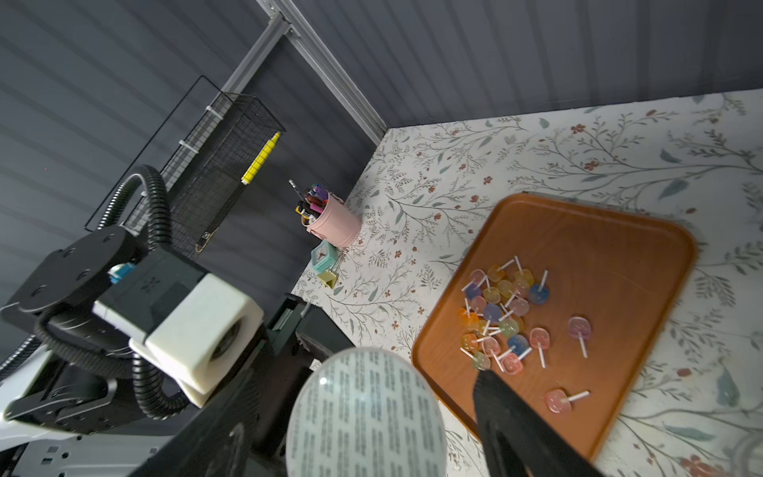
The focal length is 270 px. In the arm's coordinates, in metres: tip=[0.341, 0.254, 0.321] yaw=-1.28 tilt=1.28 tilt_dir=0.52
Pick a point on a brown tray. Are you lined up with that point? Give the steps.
Brown tray: pixel (618, 259)
Spot straight below the gripper: (372, 387)
Gap right in the image ≈ 0.141 m
Gap up in the image ≈ 0.163 m
Image right, in the arm's axes = (cos(yaw), sin(yaw)) = (cos(-1.28), sin(-1.28)) = (0.287, -0.958)
Image up, in the arm's axes = (-sin(yaw), cos(yaw)) = (0.958, 0.287)
Move = gap right × image right + gap up × image up = 0.141 × (0.287, -0.958) + 0.163 × (0.958, 0.287) = (0.197, -0.088) m
Goal = tip + move = (0.341, 0.254) + (0.197, -0.088) = (0.538, 0.166) m
Distance to move = √(0.197² + (-0.088)²) = 0.216 m
Lined up (within 0.02 m)? 0.216 ≥ 0.02, so no
